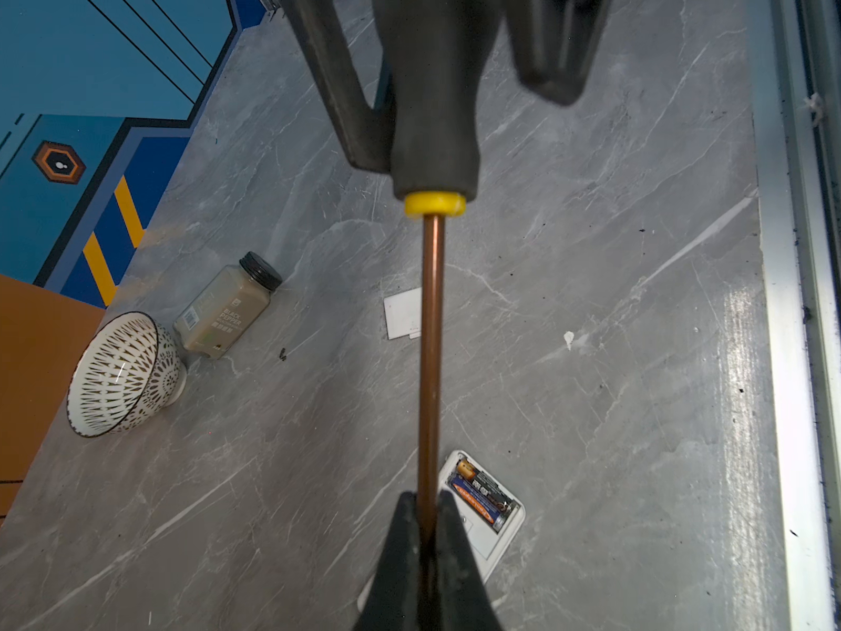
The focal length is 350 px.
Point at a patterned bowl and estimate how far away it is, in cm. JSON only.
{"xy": [129, 377], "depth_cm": 38.4}
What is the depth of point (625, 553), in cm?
21.8
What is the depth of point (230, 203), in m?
0.466
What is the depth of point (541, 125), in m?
0.347
